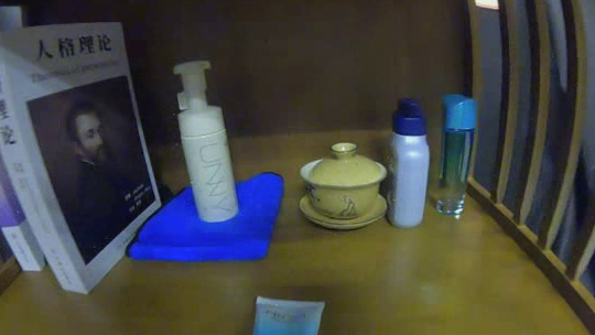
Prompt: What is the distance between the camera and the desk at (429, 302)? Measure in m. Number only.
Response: 0.227

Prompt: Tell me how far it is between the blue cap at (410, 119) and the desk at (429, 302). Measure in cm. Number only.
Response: 17.2

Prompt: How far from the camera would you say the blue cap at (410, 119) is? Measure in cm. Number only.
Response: 30.1

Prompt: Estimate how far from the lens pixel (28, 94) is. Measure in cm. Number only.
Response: 20.9

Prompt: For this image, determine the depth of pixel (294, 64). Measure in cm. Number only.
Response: 39.3

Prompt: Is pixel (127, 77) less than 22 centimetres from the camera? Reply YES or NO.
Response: NO

